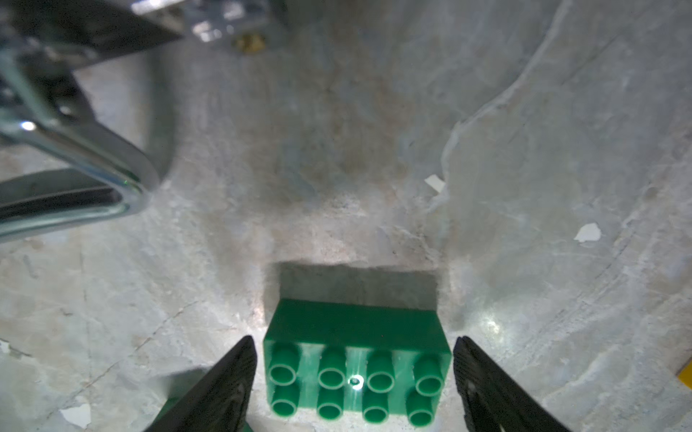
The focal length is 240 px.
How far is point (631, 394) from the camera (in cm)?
11.5
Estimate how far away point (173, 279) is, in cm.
9.8
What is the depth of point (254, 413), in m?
0.126
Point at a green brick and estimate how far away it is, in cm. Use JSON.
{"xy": [335, 342], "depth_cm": 8.5}
